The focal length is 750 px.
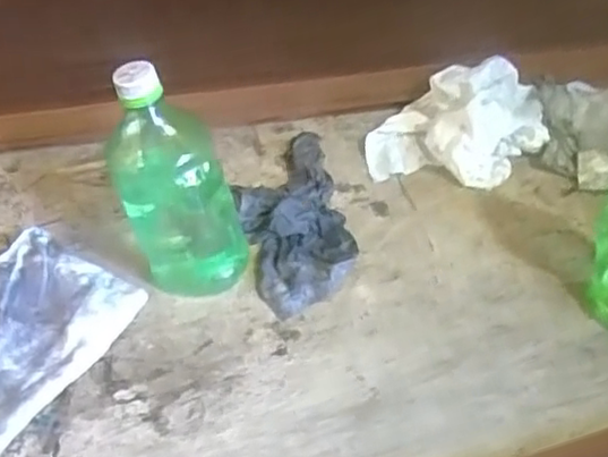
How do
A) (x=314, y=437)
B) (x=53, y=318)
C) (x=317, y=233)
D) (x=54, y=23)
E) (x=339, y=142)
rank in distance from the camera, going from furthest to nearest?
(x=54, y=23) > (x=339, y=142) > (x=317, y=233) > (x=53, y=318) > (x=314, y=437)

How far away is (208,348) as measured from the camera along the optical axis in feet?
1.907

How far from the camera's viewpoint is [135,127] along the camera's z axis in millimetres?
572

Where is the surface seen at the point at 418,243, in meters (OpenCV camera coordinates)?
(0.103, 0.013, 0.673)

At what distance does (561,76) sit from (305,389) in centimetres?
47.8

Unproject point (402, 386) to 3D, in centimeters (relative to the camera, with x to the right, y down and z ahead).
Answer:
(7.5, 11.9, 56.6)

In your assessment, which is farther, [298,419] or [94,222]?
[94,222]

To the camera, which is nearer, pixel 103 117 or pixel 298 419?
pixel 298 419

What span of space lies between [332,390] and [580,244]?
0.272 meters

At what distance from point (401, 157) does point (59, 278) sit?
345 millimetres

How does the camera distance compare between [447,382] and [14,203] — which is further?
[14,203]

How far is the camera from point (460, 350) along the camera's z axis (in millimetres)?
590

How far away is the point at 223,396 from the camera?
555mm

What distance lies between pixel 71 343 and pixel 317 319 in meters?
0.194

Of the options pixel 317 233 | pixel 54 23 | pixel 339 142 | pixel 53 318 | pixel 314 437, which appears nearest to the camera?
pixel 314 437

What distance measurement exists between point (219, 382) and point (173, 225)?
0.408ft

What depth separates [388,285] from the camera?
0.637 m

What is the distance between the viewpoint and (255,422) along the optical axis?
1.769ft

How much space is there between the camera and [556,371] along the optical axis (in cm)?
57.6

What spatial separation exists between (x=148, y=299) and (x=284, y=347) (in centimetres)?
12.0

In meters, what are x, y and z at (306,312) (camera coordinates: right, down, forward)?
(0.002, 0.069, 0.612)

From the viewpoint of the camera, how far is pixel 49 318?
0.593 m

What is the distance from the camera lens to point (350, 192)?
28.17 inches
